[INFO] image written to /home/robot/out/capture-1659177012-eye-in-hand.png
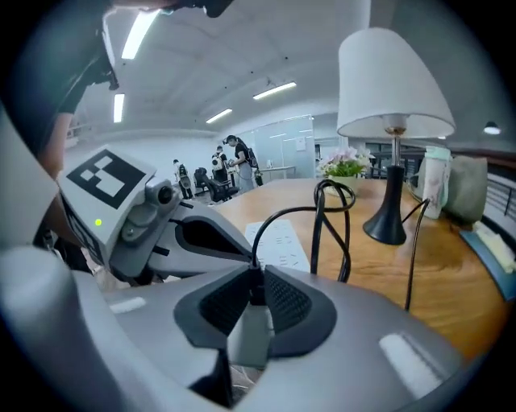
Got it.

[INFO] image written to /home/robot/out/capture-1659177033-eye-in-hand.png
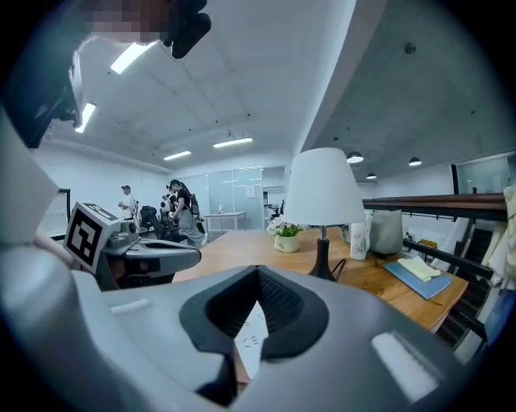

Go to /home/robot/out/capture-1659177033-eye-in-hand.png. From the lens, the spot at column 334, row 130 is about 287 centimetres away.
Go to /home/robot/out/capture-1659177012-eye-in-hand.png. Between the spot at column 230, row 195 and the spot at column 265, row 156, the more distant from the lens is the spot at column 265, row 156.
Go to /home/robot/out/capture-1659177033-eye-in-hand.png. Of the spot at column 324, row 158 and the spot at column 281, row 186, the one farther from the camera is the spot at column 281, row 186.
